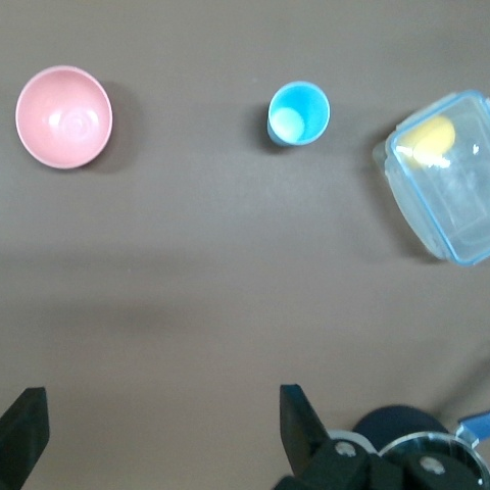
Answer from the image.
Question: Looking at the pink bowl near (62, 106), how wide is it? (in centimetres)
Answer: 13.2 cm

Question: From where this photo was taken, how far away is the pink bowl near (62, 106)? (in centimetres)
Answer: 56.4 cm

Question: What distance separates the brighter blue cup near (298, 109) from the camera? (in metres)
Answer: 0.558 m

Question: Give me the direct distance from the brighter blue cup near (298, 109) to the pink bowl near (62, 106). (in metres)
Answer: 0.337 m

